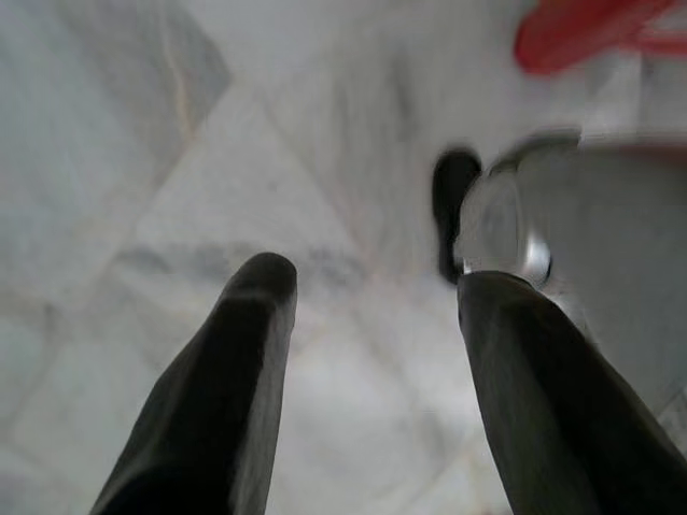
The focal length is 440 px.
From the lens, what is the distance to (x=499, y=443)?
7.9 centimetres

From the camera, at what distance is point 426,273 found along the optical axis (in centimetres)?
64.3

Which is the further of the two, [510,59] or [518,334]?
[510,59]

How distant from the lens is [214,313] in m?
0.075

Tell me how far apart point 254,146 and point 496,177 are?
40.9 centimetres

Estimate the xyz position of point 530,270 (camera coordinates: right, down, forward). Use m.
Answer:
(0.093, 0.006, 0.217)

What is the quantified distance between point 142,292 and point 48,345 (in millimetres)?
200

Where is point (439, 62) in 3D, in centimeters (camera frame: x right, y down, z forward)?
(13.0, -26.4, 58.8)

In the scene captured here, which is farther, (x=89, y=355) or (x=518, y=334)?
(x=89, y=355)

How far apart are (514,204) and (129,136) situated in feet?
1.867

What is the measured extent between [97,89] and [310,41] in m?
0.312

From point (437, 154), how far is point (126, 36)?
0.463 metres

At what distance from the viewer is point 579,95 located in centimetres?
58.8

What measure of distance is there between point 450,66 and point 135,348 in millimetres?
638

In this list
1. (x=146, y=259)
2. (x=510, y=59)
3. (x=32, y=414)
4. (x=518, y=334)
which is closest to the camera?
(x=518, y=334)

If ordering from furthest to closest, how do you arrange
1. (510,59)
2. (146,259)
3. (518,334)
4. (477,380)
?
(146,259)
(510,59)
(477,380)
(518,334)

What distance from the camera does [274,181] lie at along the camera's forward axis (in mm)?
630

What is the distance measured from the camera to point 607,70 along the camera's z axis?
0.582 m

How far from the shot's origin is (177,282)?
0.669m

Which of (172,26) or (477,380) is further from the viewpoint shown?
(172,26)

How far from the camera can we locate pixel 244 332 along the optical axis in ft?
0.225

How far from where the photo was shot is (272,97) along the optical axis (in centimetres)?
60.8

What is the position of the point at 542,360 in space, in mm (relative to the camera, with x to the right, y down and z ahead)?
(30, 16, 65)
